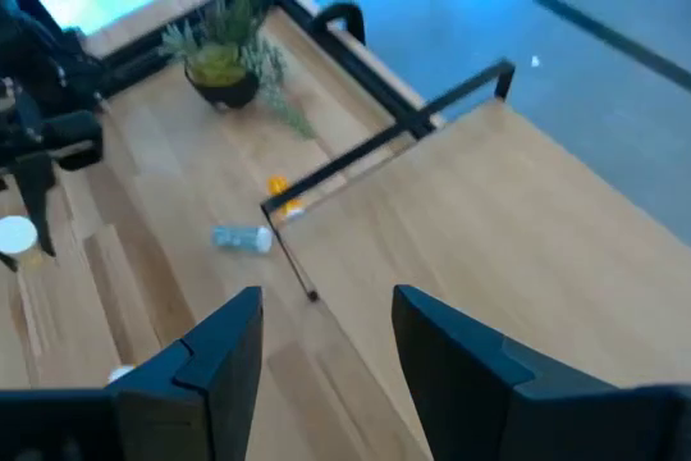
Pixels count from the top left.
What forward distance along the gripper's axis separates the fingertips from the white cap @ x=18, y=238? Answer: Around 0.158 m
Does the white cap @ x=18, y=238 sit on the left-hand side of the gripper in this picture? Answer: Yes
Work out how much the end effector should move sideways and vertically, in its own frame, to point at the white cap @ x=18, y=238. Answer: Left 0.195 m; down 0.045 m
